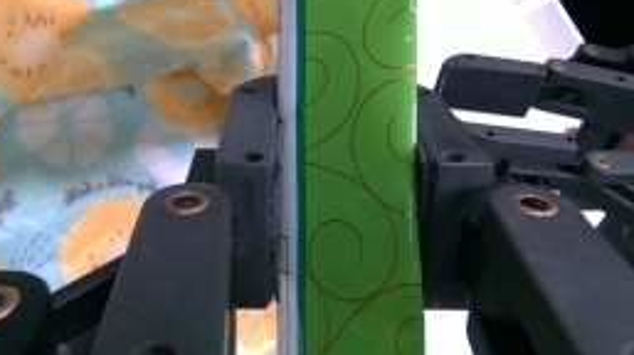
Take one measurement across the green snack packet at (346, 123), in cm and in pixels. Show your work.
True size ≈ 2.1 cm
Edge pixels: (284, 123), (415, 123)
Size in pixels = 415 − 284 = 131 px
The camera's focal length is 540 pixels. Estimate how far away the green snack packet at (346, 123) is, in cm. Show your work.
Distance = focal length × true size ÷ size in pixels = 540 × 2.1 ÷ 131 = 8.7 cm
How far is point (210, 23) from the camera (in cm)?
22.1
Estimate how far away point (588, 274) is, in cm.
6.1
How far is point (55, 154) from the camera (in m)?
0.224
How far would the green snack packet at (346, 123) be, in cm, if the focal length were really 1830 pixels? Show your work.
Distance = focal length × true size ÷ size in pixels = 1830 × 2.1 ÷ 131 = 29.3 cm
